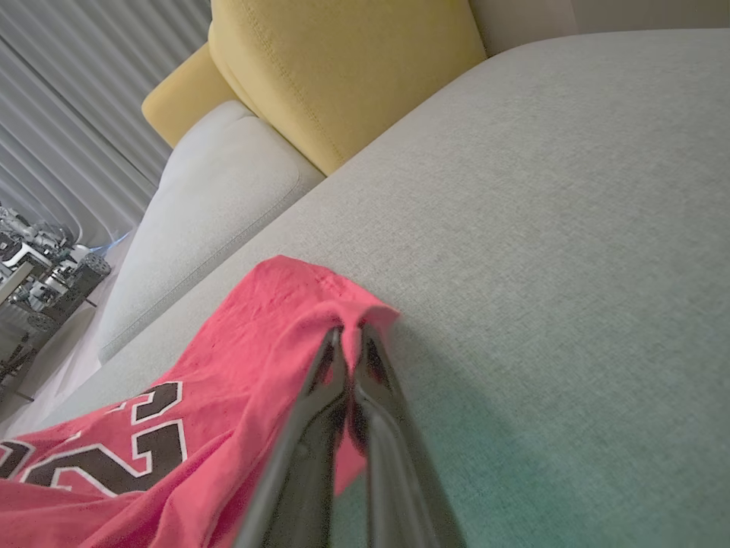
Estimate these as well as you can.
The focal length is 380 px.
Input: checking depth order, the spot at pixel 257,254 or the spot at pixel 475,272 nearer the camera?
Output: the spot at pixel 475,272
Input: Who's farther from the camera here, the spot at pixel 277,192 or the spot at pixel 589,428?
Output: the spot at pixel 277,192
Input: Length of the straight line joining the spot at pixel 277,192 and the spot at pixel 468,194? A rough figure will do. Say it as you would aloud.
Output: forty-two centimetres
